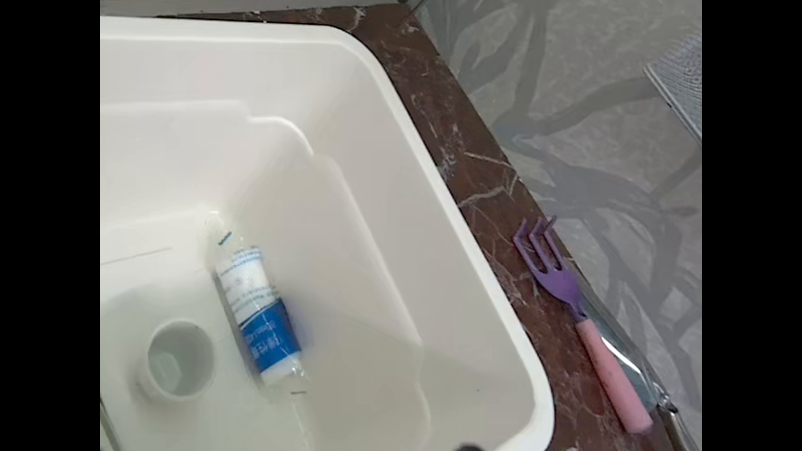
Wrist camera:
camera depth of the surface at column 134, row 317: 0.386 m
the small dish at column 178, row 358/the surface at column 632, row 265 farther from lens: The surface at column 632, row 265
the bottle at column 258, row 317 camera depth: 0.421 m
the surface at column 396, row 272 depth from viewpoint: 0.388 m
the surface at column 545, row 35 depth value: 0.789 m
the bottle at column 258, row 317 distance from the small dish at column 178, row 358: 0.058 m
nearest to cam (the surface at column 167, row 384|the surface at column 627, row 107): The surface at column 167, row 384
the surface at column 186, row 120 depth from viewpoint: 0.354 m
